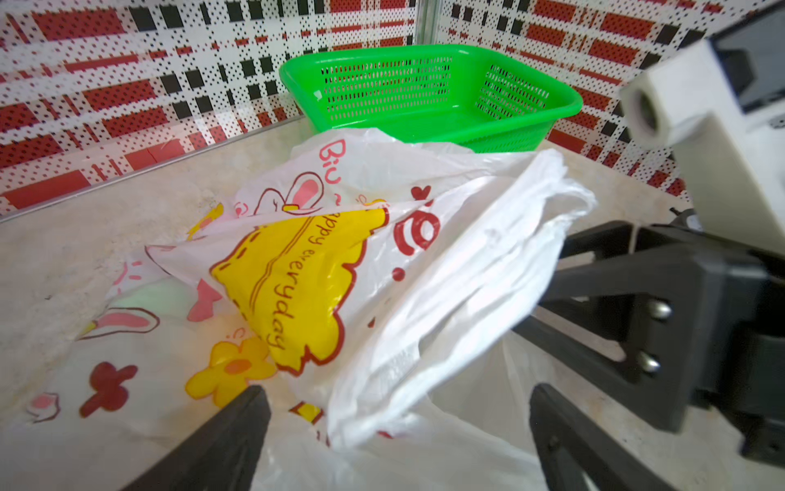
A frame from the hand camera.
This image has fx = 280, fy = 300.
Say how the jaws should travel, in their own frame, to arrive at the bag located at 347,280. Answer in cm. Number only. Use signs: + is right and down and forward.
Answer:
[-2.0, -2.4, 3.2]
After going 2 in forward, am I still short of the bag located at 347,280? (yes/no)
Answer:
No
